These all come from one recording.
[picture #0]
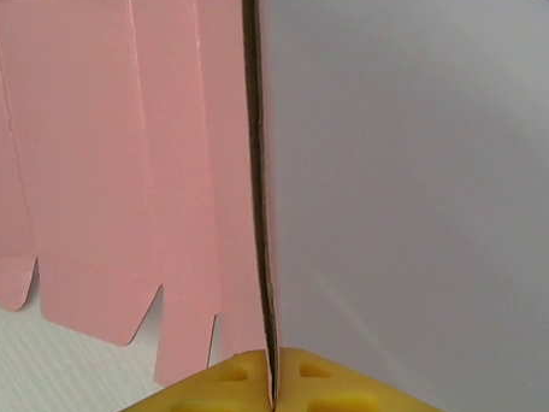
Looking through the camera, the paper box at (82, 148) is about 0.179 metres away.
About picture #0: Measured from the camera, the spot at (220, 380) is 0.079 metres away.
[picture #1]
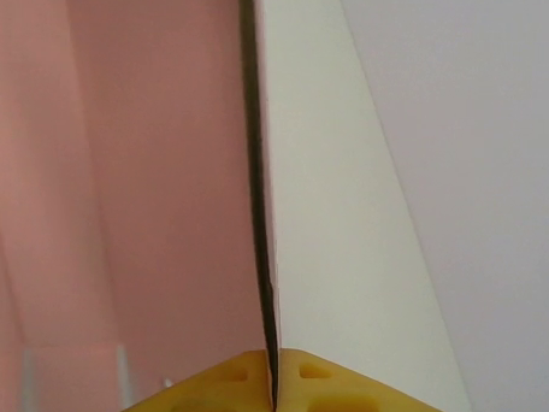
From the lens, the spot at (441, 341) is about 0.538 metres away.
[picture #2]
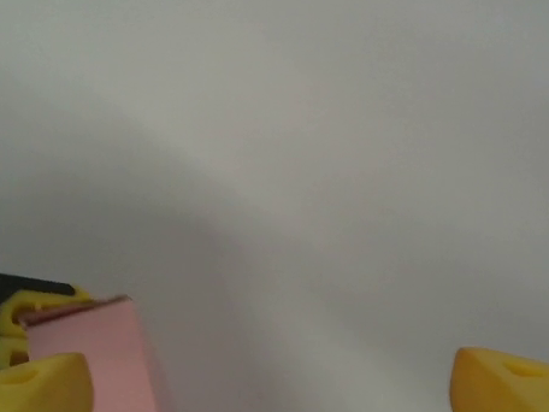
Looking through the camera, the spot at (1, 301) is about 0.179 metres away.
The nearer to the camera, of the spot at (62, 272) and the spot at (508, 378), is the spot at (508, 378).
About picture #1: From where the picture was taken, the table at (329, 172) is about 0.422 metres away.
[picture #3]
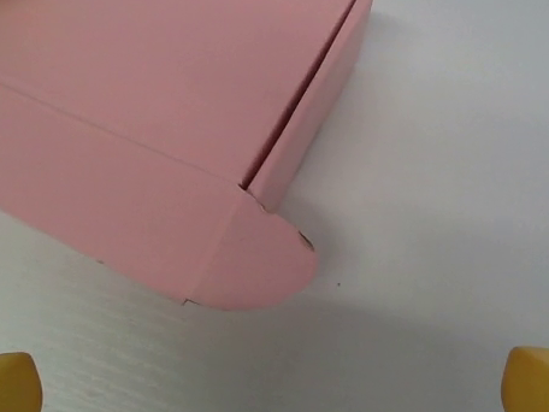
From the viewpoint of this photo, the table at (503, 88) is 0.215 metres away.
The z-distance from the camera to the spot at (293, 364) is 0.165 metres.
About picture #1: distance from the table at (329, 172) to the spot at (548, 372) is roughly 0.301 metres
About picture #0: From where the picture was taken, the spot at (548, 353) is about 0.298 metres away.
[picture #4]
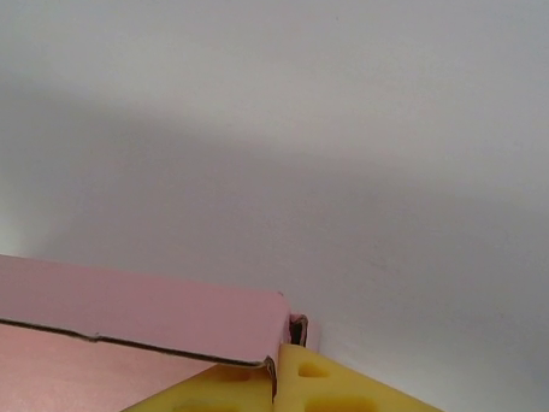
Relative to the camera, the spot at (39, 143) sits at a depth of 0.245 metres.
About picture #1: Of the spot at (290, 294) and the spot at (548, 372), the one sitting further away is the spot at (548, 372).
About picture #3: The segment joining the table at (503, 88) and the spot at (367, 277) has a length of 0.113 metres.
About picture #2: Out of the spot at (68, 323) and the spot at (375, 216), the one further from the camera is the spot at (375, 216).
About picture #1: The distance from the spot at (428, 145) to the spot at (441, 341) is 0.224 metres.
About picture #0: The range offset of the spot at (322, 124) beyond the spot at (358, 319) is 0.059 metres.
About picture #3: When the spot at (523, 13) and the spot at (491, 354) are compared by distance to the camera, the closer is the spot at (491, 354).
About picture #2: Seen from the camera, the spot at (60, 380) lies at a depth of 0.082 metres.
